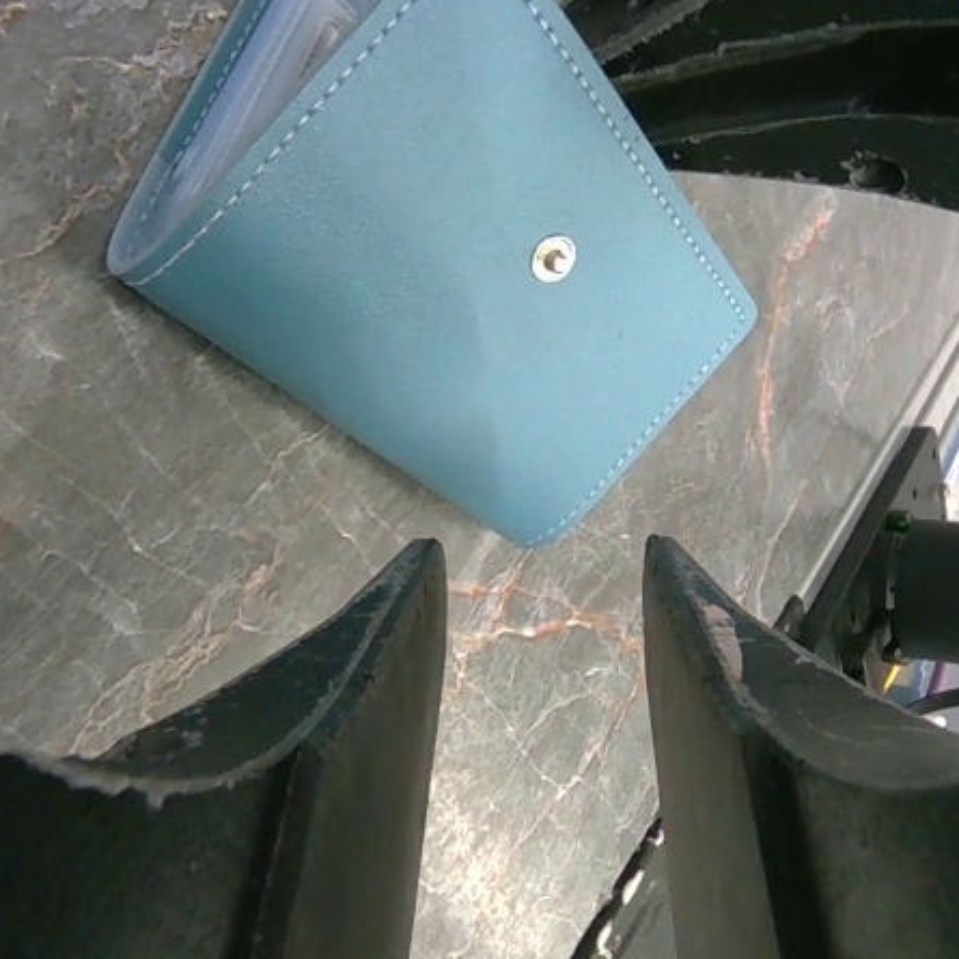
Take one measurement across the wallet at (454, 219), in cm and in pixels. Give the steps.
Physical size ≈ 7.4 cm
Endpoints: (322, 415), (579, 37)
Apparent size = sqrt((579 - 322)^2 + (415 - 37)^2) = 457 px
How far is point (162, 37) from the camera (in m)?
0.147
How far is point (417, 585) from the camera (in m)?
0.119
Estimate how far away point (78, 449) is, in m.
0.137
